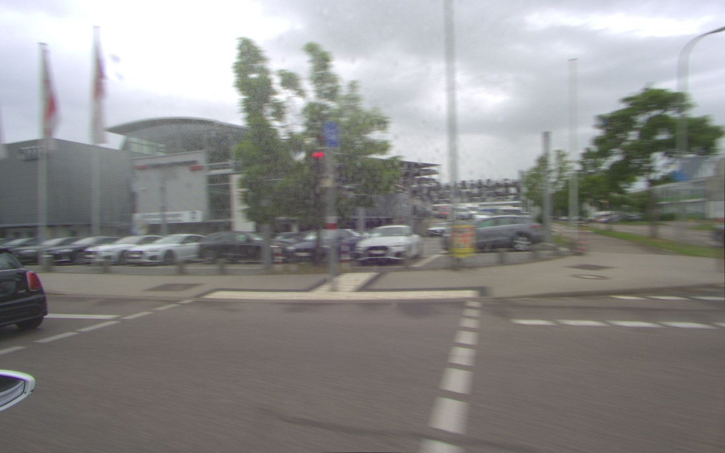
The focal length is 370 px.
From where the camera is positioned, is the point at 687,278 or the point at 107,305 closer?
the point at 107,305

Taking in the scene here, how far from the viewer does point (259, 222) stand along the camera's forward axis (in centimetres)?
1154

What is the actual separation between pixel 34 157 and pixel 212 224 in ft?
84.0

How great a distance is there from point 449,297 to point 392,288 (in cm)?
143

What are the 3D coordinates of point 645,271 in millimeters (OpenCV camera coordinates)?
(7941, 1024, 10405)

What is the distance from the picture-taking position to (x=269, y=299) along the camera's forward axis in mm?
8053

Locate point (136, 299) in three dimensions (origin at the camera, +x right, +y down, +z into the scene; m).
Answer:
(-5.22, 1.45, 8.55)

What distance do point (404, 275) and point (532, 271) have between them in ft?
11.8

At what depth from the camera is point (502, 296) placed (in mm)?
7494

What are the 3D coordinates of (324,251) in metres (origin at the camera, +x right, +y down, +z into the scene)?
(-1.42, 0.64, 13.55)

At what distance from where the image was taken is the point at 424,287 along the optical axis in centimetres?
852

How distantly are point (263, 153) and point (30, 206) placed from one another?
4862 centimetres

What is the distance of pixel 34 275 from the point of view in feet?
18.0

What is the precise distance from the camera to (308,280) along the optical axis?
9921 millimetres

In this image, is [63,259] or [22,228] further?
[22,228]

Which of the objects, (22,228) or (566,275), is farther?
(22,228)

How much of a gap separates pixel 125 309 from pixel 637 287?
10.6m

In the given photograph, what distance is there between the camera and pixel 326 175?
840 cm

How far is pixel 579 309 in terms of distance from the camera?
6325mm

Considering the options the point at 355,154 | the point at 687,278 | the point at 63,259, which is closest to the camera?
the point at 687,278

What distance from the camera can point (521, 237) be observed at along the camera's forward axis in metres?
16.5

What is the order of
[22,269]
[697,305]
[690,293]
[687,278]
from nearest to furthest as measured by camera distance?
1. [22,269]
2. [697,305]
3. [690,293]
4. [687,278]

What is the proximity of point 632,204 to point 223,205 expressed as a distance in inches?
3033
